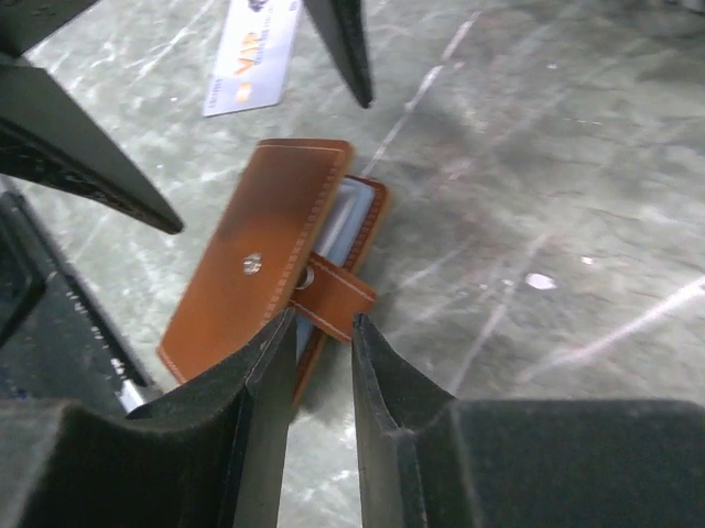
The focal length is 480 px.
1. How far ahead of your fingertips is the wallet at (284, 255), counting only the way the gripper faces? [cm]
2.6 centimeters
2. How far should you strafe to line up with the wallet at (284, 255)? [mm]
13 millimeters left
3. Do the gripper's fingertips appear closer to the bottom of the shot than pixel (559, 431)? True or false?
False
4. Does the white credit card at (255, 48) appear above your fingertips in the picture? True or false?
True
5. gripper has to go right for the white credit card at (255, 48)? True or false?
False
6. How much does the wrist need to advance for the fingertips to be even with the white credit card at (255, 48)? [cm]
17.5 centimeters
